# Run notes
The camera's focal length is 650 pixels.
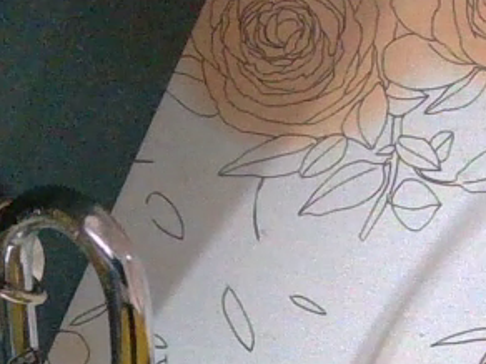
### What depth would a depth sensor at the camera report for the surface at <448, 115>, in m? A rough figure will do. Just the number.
0.13

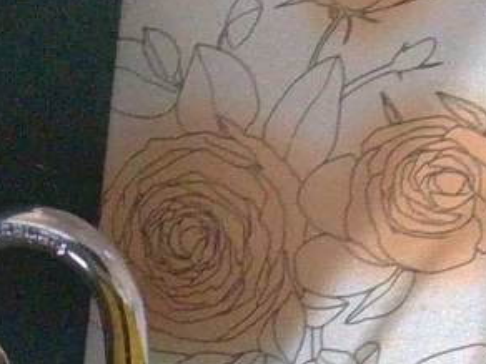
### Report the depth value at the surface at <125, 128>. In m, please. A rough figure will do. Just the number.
0.12

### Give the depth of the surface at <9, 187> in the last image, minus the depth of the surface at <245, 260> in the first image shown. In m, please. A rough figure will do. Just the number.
-0.03

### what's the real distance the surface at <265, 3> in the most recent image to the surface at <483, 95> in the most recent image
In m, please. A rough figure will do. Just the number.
0.04

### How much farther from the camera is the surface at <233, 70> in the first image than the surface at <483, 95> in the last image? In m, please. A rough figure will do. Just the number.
0.02

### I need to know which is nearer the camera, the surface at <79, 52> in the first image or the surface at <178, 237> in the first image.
surface at <79, 52> in the first image

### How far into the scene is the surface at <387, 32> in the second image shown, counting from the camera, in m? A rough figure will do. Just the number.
0.11

